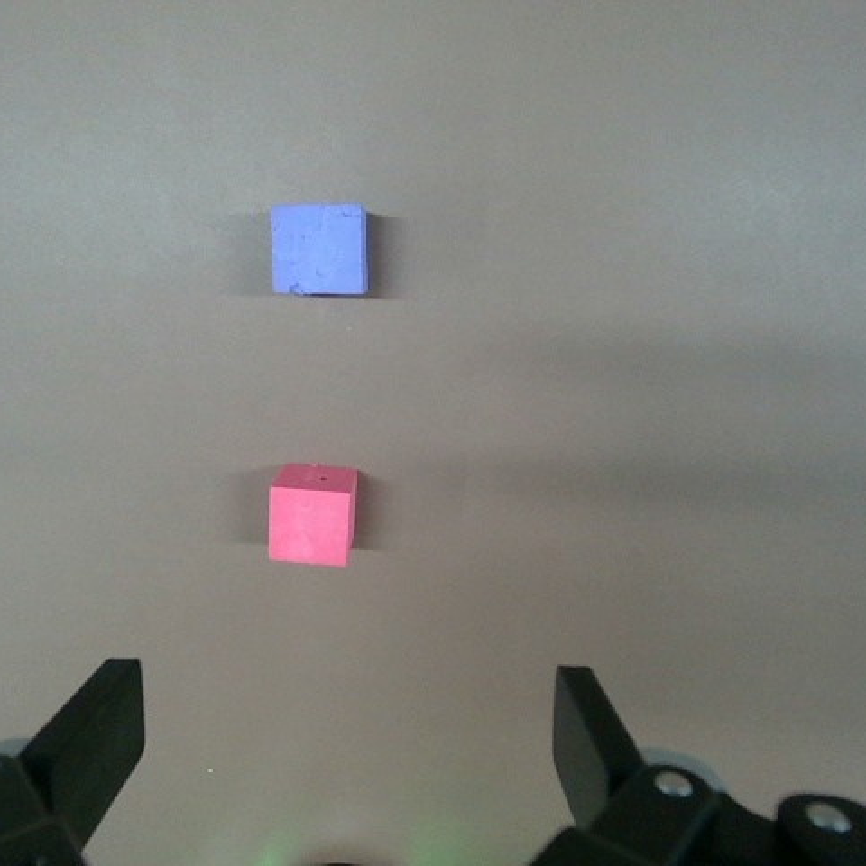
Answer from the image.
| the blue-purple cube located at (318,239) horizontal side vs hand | left |
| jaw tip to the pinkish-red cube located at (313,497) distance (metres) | 0.357 |
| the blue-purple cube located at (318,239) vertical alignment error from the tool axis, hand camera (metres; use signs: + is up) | 0.171 |
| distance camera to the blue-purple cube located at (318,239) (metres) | 0.473 |
